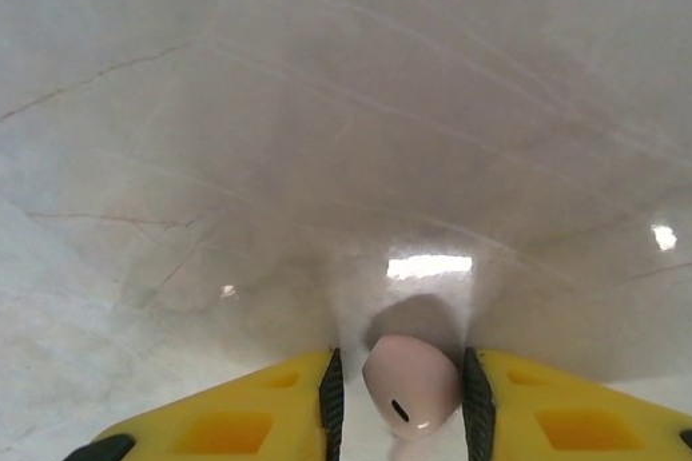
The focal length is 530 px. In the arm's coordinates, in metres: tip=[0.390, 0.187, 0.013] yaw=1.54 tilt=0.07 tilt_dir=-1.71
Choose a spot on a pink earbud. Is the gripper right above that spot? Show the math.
Pink earbud: pixel (413, 381)
Where the gripper would land: (401, 377)
Error right in the picture: about 0.002 m
Error up in the picture: about 0.006 m
Picture right, in the arm's axes = (cos(yaw), sin(yaw)) = (cos(1.54), sin(1.54)) = (0.031, 1.000)
Picture up, in the arm's axes = (-sin(yaw), cos(yaw)) = (-1.000, 0.031)
Move = error right * picture right + error up * picture up = 0.002 * (0.031, 1.000) + 0.006 * (-1.000, 0.031) = (-0.006, 0.002) m
Goal = tip + move = (0.390, 0.187) + (-0.006, 0.002) = (0.384, 0.189) m
Length of the move = sqrt((-0.006)^2 + 0.002^2) = 0.006 m
Lined up (within 0.02 m)? 0.006 < 0.02, so yes
